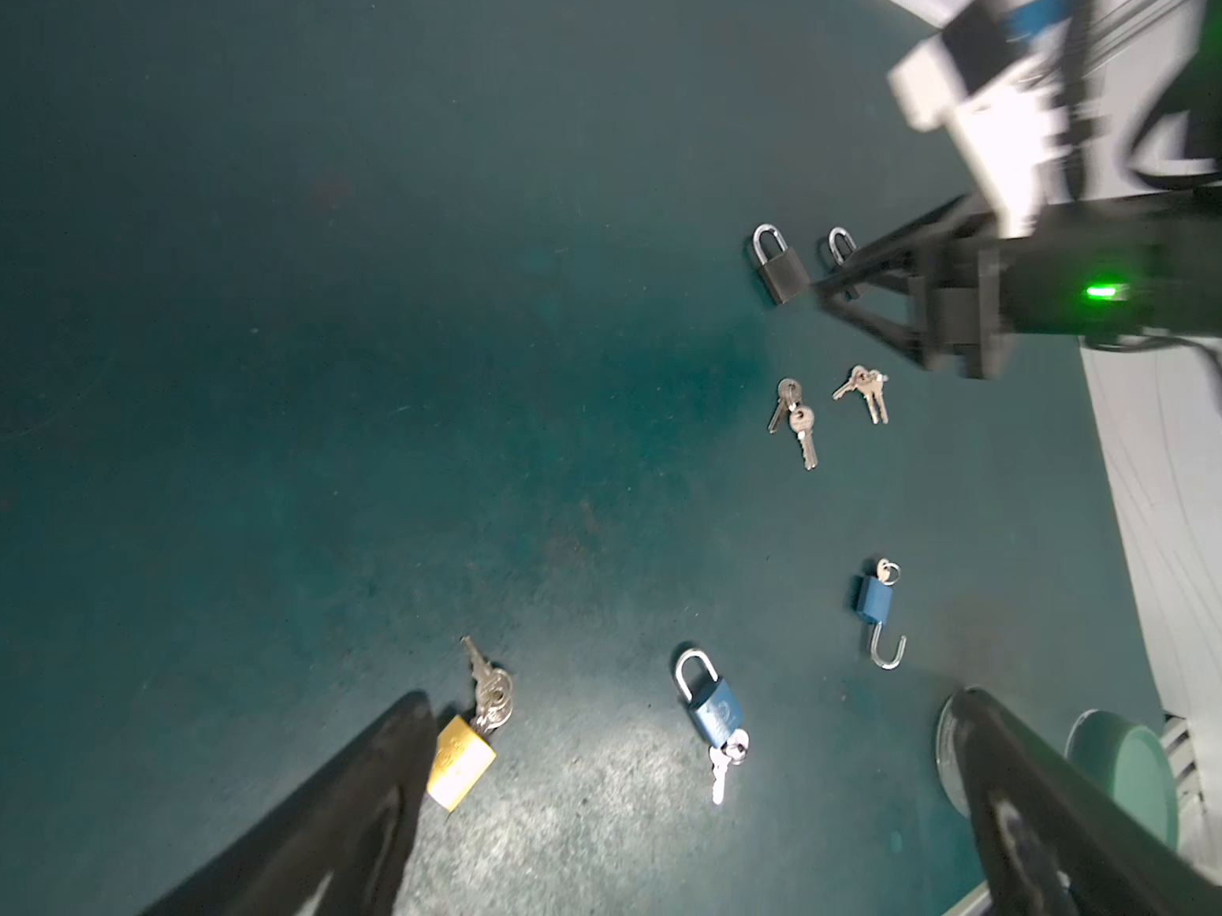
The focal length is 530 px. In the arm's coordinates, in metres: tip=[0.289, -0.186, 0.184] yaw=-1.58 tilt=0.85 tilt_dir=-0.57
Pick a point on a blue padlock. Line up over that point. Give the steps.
Blue padlock: pixel (871, 605)
Going straight down, the gripper lands at: (482, 624)
Offset right in the image ≈ 0.247 m
Offset up in the image ≈ -0.003 m
Image right, in the arm's axes = (cos(yaw), sin(yaw)) = (cos(-1.58), sin(-1.58)) = (-0.009, -1.000)
Image up, in the arm's axes = (-sin(yaw), cos(yaw)) = (1.000, -0.009)
Move = offset right × image right + offset up × image up = 0.247 × (-0.009, -1.000) + (-0.003) × (1.000, -0.009) = (-0.005, -0.247) m
Target = tip + move = (0.289, -0.186) + (-0.005, -0.247) = (0.284, -0.433) m
Distance to move = √((-0.005)² + (-0.247)²) = 0.247 m
Lined up to begin with (within 0.02 m)? 0.247 ≥ 0.02, so no
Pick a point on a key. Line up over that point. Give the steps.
Key: pixel (803, 418)
Going straight down, the gripper lands at: (482, 624)
Offset right in the image ≈ 0.198 m
Offset up in the image ≈ 0.114 m
Image right, in the arm's axes = (cos(yaw), sin(yaw)) = (cos(-1.58), sin(-1.58)) = (-0.009, -1.000)
Image up, in the arm's axes = (-sin(yaw), cos(yaw)) = (1.000, -0.009)
Move = offset right × image right + offset up × image up = 0.198 × (-0.009, -1.000) + 0.114 × (1.000, -0.009) = (0.112, -0.199) m
Target = tip + move = (0.289, -0.186) + (0.112, -0.199) = (0.401, -0.385) m
Distance to move = √(0.112² + (-0.199)²) = 0.228 m
Lined up to begin with (within 0.02 m)? 0.228 ≥ 0.02, so no
